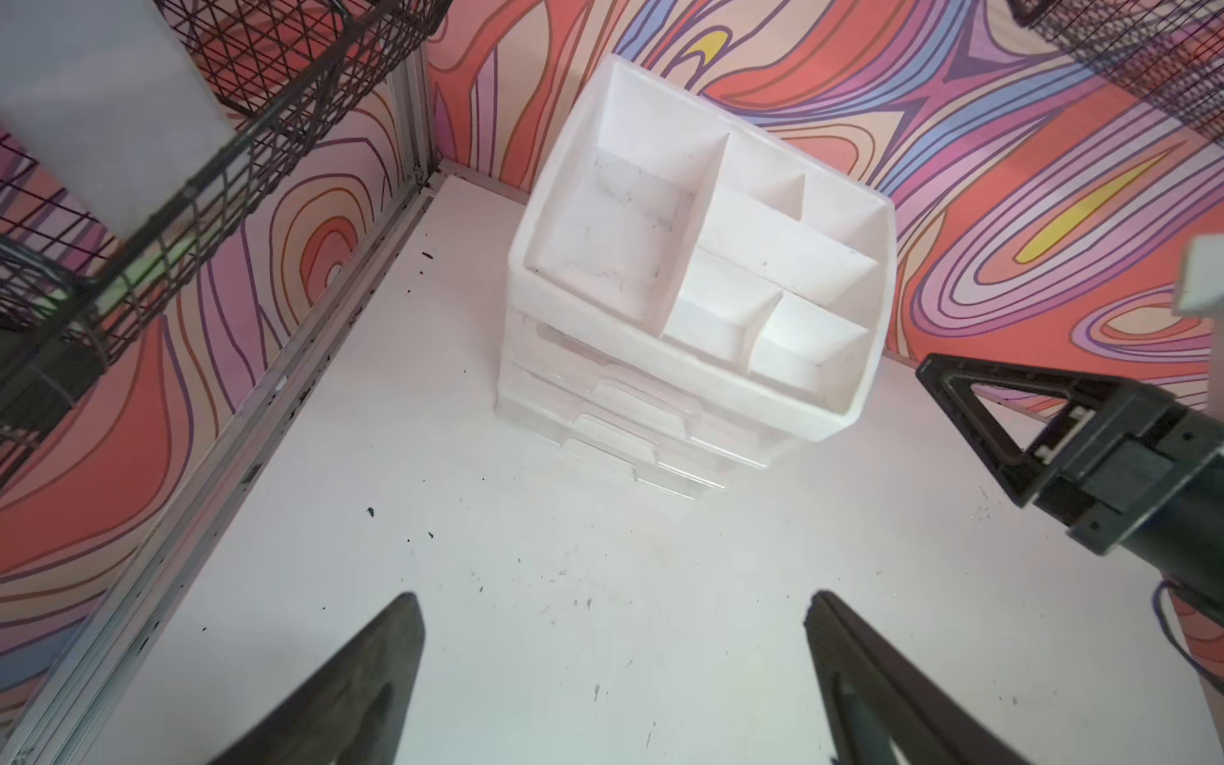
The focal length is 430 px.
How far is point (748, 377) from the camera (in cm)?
26.6
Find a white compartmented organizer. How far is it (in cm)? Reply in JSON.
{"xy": [703, 259], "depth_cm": 26.9}
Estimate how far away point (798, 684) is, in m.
0.410
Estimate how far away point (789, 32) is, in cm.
40.4
